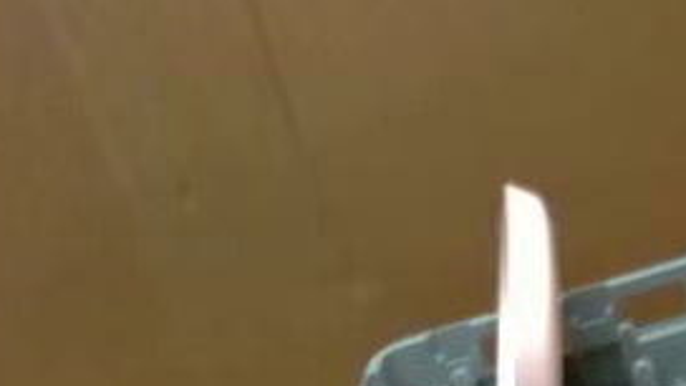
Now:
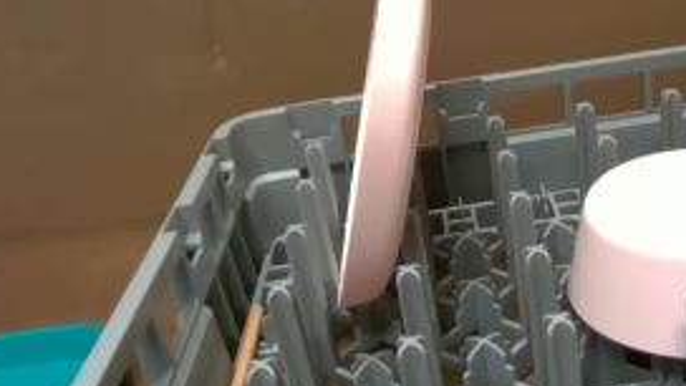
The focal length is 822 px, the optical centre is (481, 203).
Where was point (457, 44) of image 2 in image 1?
[577, 248]
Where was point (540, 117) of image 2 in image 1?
[667, 312]
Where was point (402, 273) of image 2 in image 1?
out of view
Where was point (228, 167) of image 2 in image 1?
out of view
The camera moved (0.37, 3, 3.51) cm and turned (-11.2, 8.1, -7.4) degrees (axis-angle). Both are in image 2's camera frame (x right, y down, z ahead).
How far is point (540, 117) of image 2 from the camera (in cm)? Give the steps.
In image 1: (667, 312)
Lens distortion: small
With the camera's turn undone = (667, 312) rotated by (11.2, -8.1, 7.4) degrees = (542, 165)
Parallax in y = 165 - 117 = 48 px
Pixels from centre = 165 - 203 = -38 px
Depth = (focal length * move down - pixels from centre * move ahead) / parallax = (822 * 3 - (-38) * 3.51) / 48 = (2466 - (-133.38)) / 48 = 2599.38 / 48 = 54.2 cm
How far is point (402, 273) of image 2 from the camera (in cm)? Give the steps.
In image 1: out of view, so can't triangulate
Depth ≈ 33.7 cm
